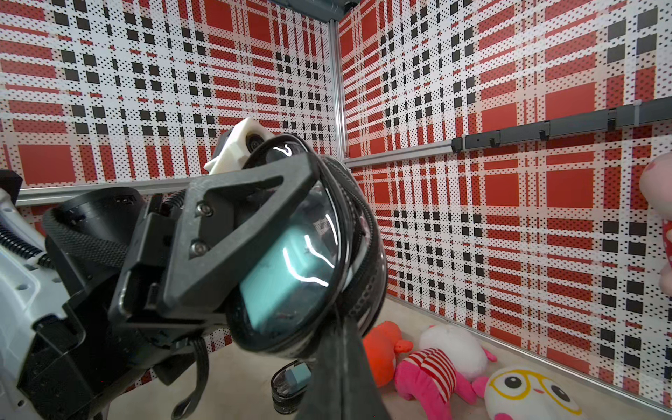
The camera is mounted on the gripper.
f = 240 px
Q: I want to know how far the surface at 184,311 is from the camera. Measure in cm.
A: 10.4
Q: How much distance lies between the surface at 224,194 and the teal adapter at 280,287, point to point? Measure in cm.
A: 6.2
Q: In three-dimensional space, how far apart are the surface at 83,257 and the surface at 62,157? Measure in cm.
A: 56.8
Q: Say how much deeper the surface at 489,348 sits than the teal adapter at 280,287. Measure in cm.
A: 43.7
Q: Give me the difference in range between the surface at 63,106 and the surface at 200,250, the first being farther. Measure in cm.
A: 38.5
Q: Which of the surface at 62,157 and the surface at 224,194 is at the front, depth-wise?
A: surface at 224,194
